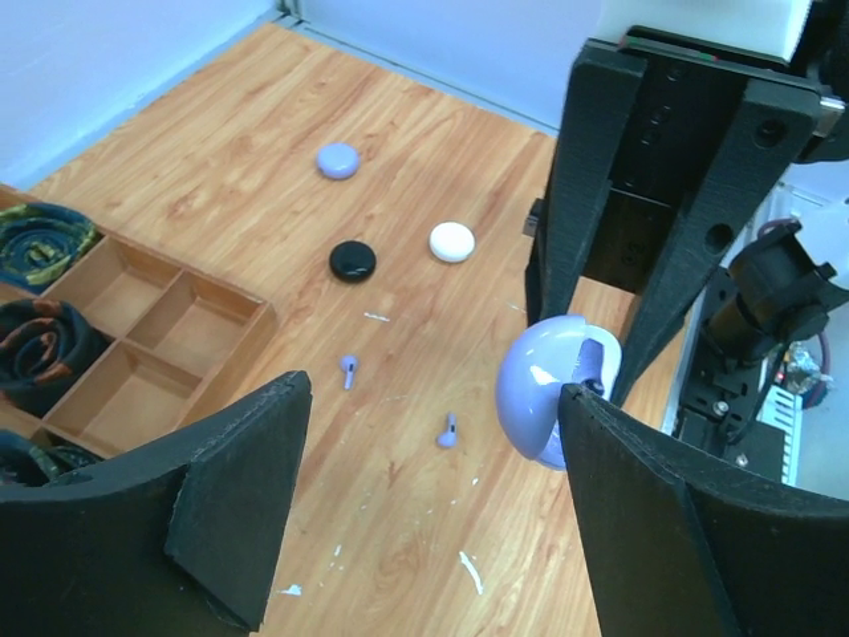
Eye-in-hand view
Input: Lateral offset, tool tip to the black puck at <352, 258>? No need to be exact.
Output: My estimate is 0.09 m to the left.
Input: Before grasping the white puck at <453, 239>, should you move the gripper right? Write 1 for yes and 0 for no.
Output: 1
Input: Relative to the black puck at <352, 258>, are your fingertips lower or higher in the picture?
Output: The fingertips are lower in the picture.
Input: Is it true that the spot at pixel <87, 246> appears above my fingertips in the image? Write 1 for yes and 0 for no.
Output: 1.
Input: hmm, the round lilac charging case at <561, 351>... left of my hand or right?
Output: The answer is right.
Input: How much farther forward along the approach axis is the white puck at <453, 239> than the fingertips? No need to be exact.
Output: Around 0.35 m forward.
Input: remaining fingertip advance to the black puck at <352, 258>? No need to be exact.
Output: About 0.31 m.
